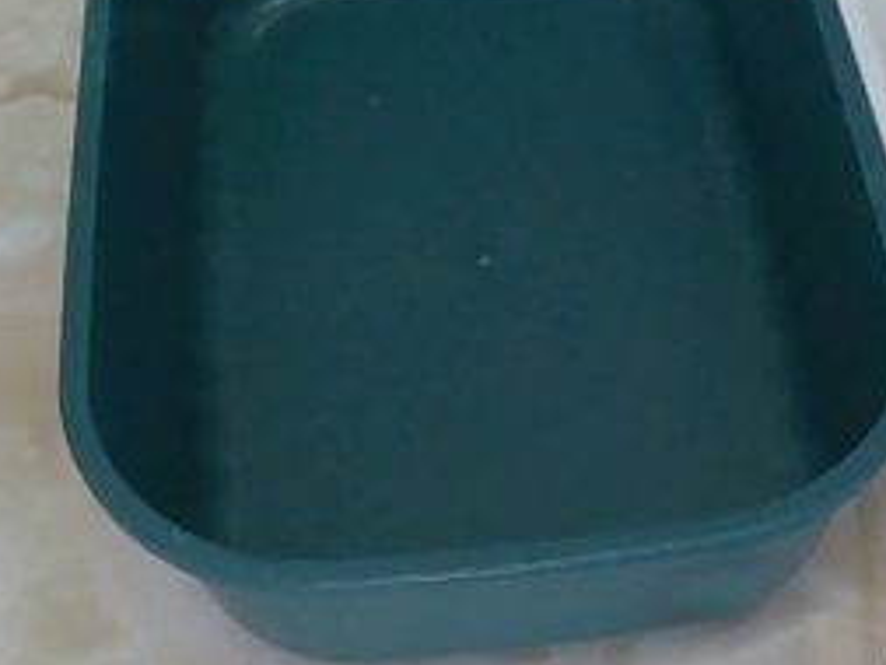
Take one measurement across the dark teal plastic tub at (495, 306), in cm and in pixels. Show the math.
True size ≈ 16.3 cm
Opposite edges: (72, 228), (881, 156)
Apparent size = √((881 - 72)² + (228 - 156)²) = 812 px
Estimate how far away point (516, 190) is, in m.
0.361
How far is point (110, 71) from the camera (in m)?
0.295
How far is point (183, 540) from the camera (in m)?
0.236
